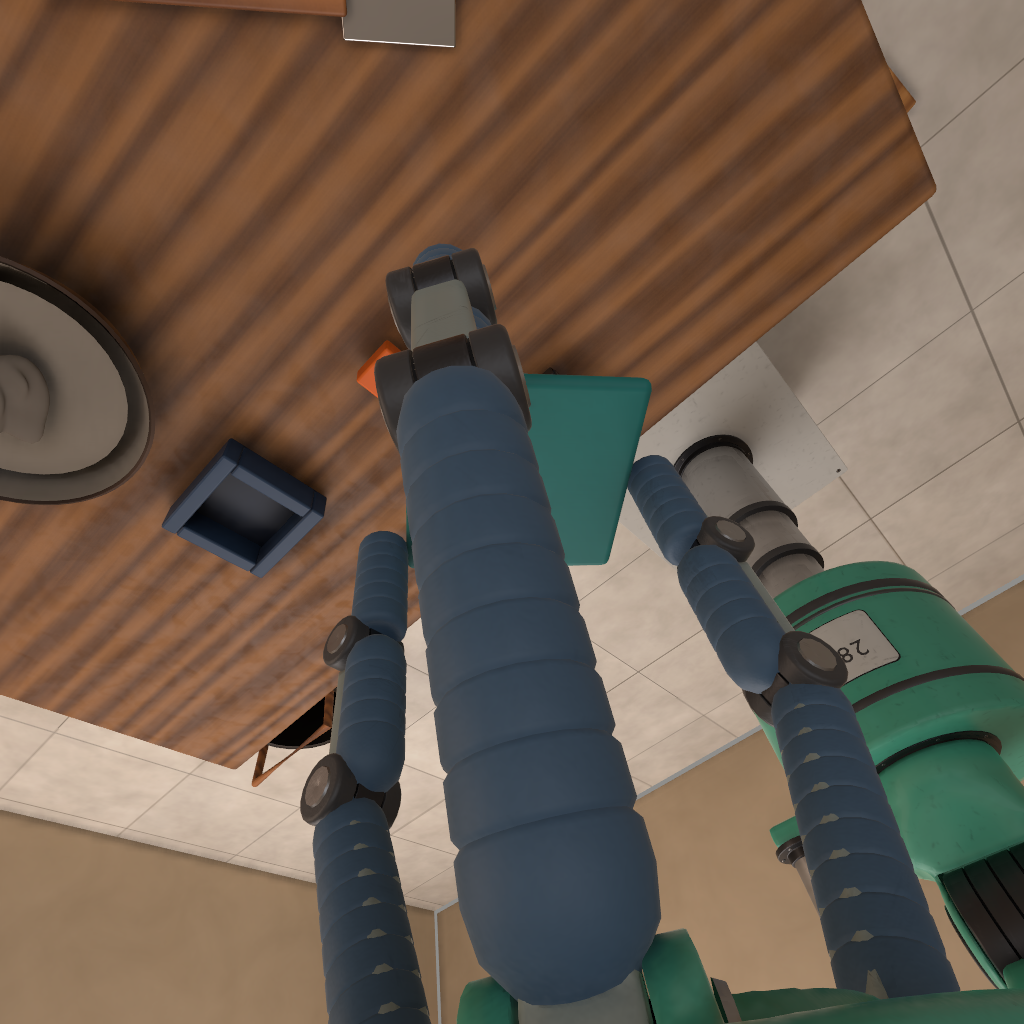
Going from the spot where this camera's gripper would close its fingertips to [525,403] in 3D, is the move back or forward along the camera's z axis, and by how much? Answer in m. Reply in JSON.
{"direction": "back", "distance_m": 0.099}

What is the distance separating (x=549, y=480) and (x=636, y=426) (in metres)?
0.031

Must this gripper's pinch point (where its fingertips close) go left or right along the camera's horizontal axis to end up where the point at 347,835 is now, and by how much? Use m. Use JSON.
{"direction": "left", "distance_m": 0.030}

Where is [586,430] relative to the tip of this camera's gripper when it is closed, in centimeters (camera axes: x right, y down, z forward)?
(2.5, -1.0, 0.3)

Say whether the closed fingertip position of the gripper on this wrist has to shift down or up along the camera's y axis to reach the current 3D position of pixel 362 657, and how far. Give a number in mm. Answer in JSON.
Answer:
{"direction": "down", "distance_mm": 51}

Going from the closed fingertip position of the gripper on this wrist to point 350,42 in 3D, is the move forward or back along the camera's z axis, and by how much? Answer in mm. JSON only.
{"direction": "forward", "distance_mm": 317}

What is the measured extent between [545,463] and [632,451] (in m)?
0.027

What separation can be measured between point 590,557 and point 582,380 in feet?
0.215

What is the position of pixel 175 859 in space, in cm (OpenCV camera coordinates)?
(-149.0, 153.9, 270.1)

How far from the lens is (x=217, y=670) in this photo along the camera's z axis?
91.1 cm

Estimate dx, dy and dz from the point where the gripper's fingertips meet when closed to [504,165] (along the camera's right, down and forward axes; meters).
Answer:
(-0.003, -0.305, 0.385)

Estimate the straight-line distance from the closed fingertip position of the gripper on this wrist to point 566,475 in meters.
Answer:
0.024

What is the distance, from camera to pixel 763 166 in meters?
0.593

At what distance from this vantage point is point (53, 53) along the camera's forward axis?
471 millimetres

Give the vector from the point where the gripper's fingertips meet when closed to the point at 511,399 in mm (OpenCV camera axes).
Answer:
(4, 0, -103)

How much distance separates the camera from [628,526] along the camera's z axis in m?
1.499

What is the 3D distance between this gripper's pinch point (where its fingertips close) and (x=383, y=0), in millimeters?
498

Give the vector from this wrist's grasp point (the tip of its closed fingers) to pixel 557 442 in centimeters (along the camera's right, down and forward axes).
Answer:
(1.7, -0.7, 0.4)

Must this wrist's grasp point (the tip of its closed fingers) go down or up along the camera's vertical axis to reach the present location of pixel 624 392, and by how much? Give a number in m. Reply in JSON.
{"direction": "up", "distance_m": 0.020}

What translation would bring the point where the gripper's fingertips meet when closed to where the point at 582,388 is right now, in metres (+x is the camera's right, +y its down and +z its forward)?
(0.023, -0.021, -0.005)
